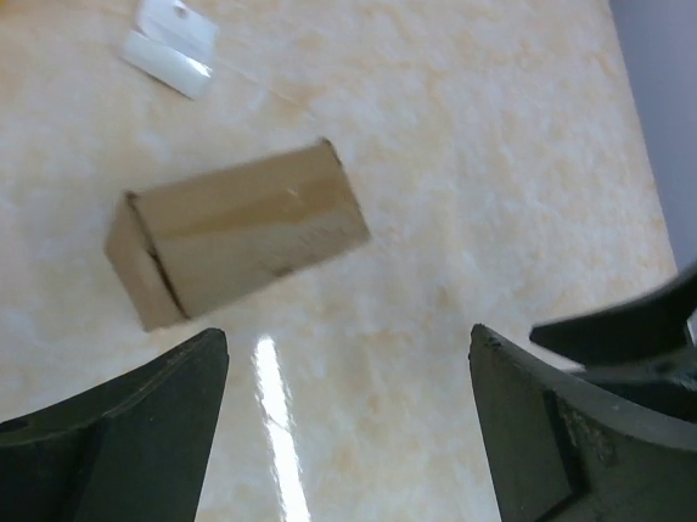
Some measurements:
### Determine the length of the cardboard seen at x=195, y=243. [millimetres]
145 millimetres.

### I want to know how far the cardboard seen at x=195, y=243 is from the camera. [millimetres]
213 millimetres.

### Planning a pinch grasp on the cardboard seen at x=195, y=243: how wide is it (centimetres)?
5.8 centimetres.

